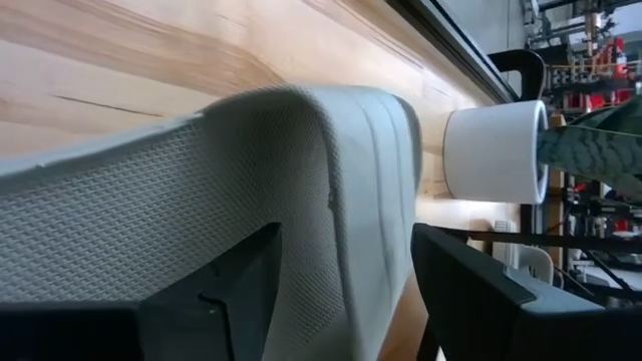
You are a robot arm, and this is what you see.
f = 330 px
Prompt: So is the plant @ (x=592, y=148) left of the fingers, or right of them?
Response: Right.

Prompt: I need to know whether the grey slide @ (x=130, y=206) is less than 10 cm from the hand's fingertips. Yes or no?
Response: yes

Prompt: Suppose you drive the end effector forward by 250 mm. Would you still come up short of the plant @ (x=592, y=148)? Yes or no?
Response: no

